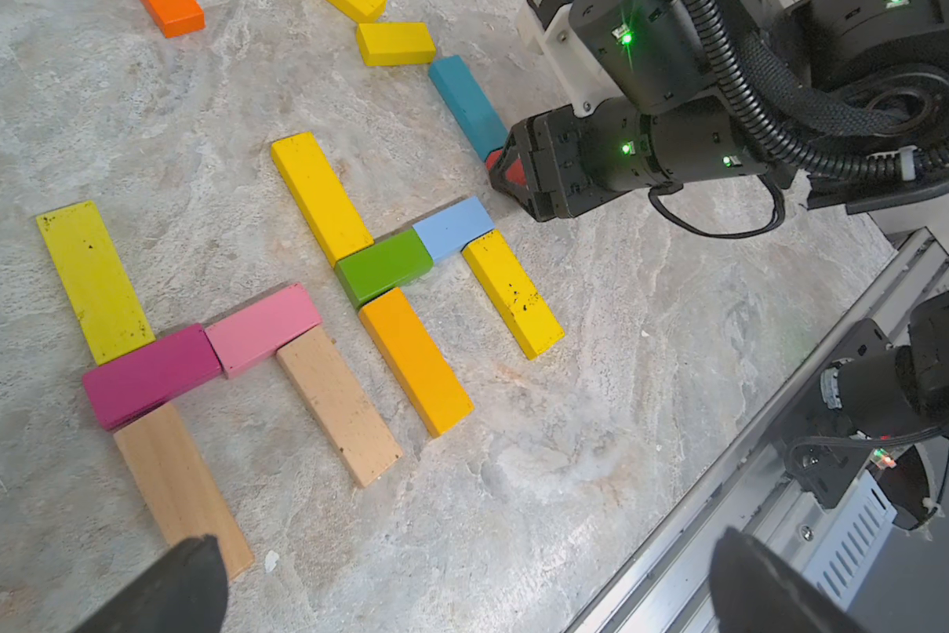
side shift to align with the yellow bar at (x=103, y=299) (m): left: 0.20
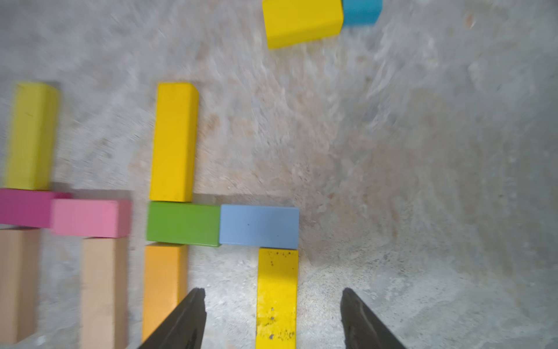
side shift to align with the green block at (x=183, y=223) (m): left: 0.07
